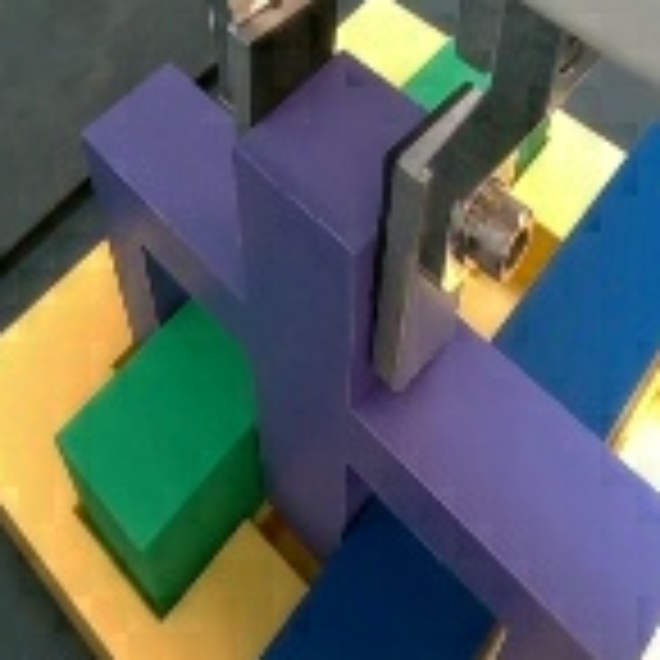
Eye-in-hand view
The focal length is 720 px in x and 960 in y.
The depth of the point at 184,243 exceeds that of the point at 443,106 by 5 cm.
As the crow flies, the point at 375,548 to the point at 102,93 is 25 cm.
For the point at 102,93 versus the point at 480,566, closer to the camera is the point at 480,566.
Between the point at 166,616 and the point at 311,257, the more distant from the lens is the point at 166,616.
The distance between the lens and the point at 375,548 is 17 cm.
